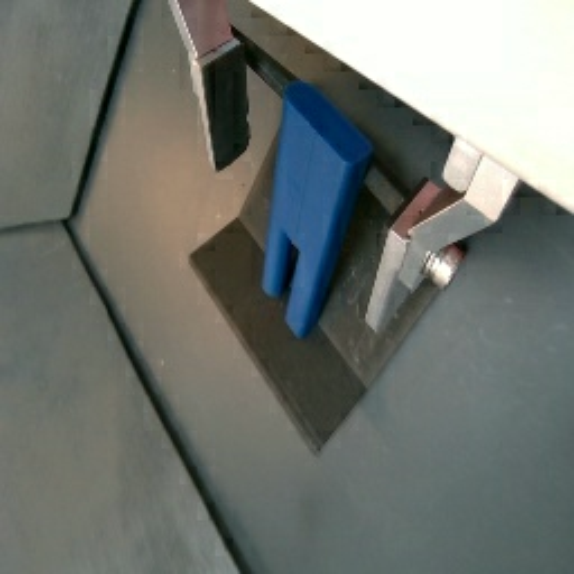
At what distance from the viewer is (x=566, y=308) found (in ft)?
0.50

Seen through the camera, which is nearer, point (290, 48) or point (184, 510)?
point (290, 48)

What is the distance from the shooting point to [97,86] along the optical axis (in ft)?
1.00

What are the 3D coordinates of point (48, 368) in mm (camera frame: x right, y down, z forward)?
(-205, 54, 307)

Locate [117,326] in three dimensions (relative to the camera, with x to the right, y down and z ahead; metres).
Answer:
(-0.154, 0.028, 0.330)

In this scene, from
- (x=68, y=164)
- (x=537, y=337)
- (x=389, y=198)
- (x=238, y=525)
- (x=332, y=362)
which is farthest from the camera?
(x=68, y=164)

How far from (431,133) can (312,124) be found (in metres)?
0.08

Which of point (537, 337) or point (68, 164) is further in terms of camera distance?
point (68, 164)

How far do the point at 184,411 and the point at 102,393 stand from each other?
7.6cm

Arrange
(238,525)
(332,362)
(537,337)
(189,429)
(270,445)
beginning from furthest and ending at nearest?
(189,429), (238,525), (270,445), (332,362), (537,337)

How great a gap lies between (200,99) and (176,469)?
0.22 m

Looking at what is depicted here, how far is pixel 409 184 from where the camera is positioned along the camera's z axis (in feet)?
0.61

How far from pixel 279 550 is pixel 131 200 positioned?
0.25 metres

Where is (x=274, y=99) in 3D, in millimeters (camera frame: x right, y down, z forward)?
(-4, -91, 226)

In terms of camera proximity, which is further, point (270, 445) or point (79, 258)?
point (79, 258)

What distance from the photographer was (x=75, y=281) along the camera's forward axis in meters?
0.34

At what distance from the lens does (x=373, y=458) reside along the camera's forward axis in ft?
0.67

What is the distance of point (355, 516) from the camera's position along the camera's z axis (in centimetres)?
21.4

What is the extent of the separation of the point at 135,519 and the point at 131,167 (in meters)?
0.22

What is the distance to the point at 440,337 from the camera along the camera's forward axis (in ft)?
0.60

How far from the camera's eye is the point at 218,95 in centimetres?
14.4

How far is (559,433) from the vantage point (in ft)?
0.52

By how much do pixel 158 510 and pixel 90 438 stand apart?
7.4cm
